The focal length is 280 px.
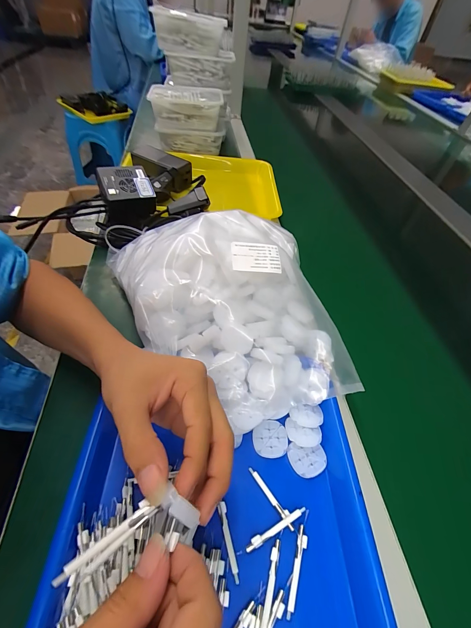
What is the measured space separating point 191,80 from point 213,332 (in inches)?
28.66

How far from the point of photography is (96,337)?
0.256 meters

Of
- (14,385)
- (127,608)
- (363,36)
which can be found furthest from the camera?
(363,36)

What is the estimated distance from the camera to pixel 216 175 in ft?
2.311

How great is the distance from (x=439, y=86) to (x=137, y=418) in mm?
1968

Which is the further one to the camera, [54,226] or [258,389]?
[54,226]

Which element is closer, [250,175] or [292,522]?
[292,522]

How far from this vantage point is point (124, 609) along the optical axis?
13.1 centimetres

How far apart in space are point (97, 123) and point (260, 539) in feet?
6.204

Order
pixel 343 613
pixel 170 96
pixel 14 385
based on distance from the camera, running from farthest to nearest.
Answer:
pixel 170 96, pixel 14 385, pixel 343 613

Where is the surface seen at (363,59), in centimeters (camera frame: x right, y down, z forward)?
(79.1, -157.6, 174.0)

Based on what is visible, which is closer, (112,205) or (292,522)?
(292,522)

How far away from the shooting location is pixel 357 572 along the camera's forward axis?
0.754 feet

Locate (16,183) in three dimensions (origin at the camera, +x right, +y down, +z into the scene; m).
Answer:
(-1.433, -0.852, 1.837)

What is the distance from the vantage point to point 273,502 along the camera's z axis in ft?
0.840

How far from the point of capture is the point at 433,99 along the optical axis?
1385 millimetres

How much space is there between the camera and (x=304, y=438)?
0.285 metres

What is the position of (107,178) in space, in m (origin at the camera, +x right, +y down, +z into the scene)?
(-0.204, -0.217, 0.449)

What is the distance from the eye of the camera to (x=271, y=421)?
298mm

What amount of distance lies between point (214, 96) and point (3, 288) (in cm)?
66.1

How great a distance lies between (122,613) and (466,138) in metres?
1.534

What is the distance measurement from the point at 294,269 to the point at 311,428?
19.0 cm

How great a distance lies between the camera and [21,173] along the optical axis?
2007 mm
